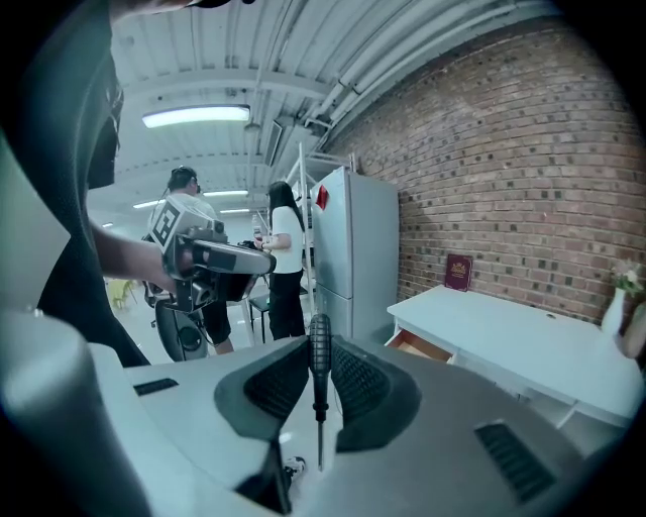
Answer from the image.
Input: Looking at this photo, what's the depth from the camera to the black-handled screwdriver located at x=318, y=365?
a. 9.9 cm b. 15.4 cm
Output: a
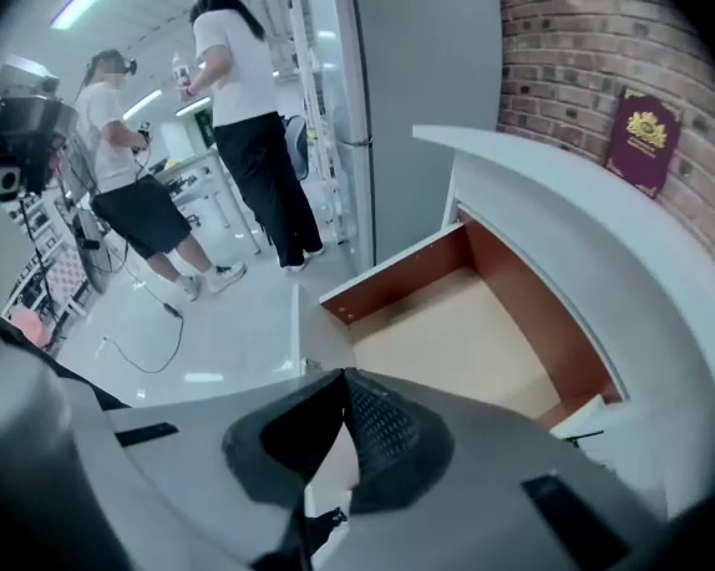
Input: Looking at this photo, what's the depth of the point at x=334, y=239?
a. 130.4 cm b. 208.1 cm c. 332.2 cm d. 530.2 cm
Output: a
